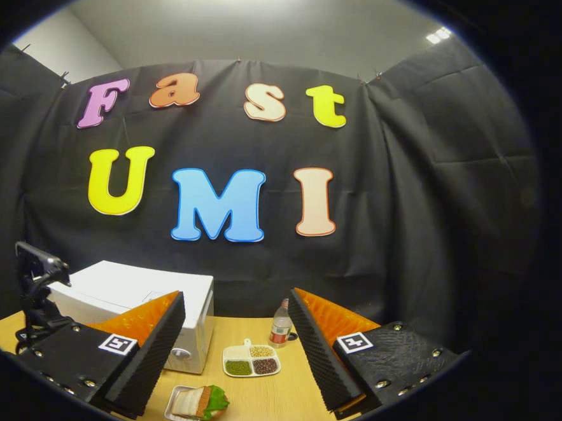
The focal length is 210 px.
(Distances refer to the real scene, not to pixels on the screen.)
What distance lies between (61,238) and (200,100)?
90.8 centimetres

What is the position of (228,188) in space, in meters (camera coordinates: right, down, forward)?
(-0.185, -0.090, 0.708)

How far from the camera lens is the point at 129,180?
579mm

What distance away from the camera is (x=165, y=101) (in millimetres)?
613

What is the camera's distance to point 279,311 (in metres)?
0.51

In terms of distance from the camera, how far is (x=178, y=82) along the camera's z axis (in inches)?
24.56

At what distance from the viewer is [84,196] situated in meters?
0.51

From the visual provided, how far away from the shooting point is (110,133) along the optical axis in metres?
0.54

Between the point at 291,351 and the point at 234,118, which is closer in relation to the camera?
the point at 291,351

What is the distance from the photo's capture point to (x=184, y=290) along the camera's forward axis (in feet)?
1.42

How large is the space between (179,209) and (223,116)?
0.45 m

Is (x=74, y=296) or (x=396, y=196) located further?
(x=396, y=196)

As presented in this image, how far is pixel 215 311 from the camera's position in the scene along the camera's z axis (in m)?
0.68

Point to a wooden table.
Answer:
(284, 394)

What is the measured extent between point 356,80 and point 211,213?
1103 mm

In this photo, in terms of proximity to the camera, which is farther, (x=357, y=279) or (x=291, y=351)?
(x=357, y=279)

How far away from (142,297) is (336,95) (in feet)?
3.79

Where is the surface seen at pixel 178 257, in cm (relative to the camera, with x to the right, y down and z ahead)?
(-36.3, 19.7, 65.0)
